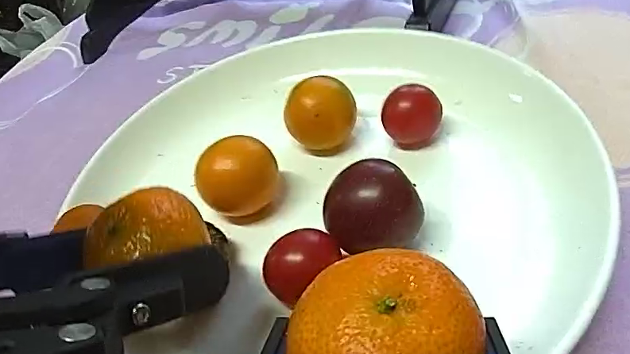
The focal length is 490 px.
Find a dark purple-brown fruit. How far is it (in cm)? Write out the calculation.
Position in the image: (373, 208)
Edge pixels: (323, 211), (419, 197)
Size in pixels = √((419 − 323)² + (211 − 197)²) = 97 px
True size ≈ 3.7 cm
Depth = focal length × true size ÷ size in pixels = 490 × 3.7 ÷ 97 = 18.7 cm
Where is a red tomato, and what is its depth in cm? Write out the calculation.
Position in the image: (298, 255)
Edge pixels: (269, 288), (324, 232)
Size in pixels = √((324 − 269)² + (288 − 232)²) = 78 px
True size ≈ 3.0 cm
Depth = focal length × true size ÷ size in pixels = 490 × 3.0 ÷ 78 = 18.8 cm
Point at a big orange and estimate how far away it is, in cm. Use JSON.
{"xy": [386, 337], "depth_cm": 9.1}
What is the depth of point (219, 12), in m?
0.408
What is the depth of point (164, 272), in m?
0.118
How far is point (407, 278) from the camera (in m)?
0.100
